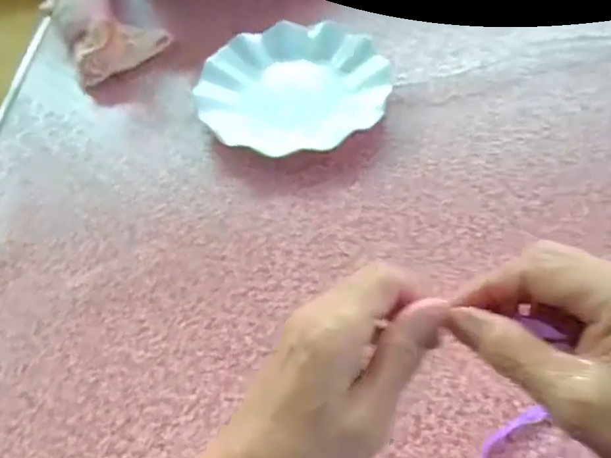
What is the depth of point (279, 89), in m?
0.51
